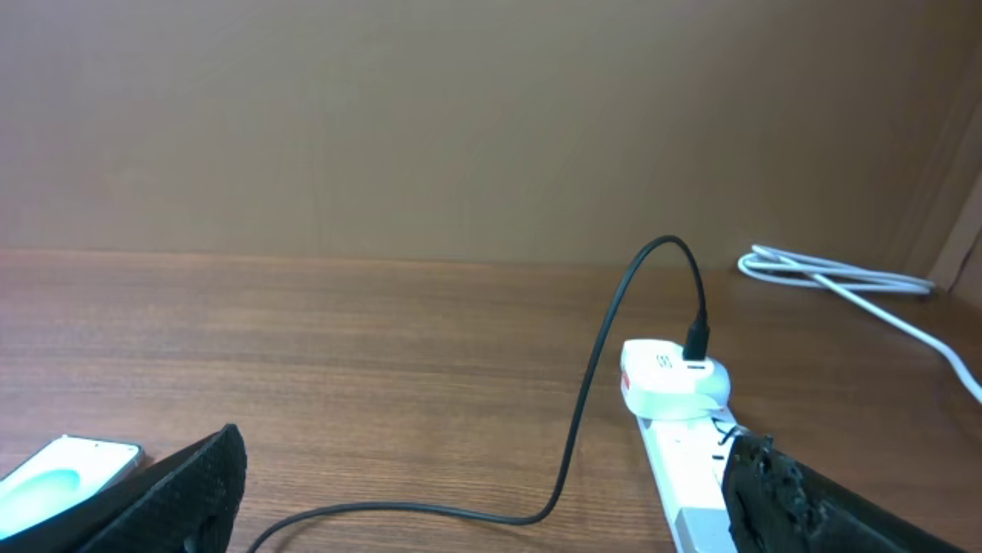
1. What's the along-axis gap between the gripper tips and the phone?
[a] 25 cm [b] 39 cm [c] 16 cm
c
2. Camera view: the phone left or right of the gripper?
[a] left [b] right
a
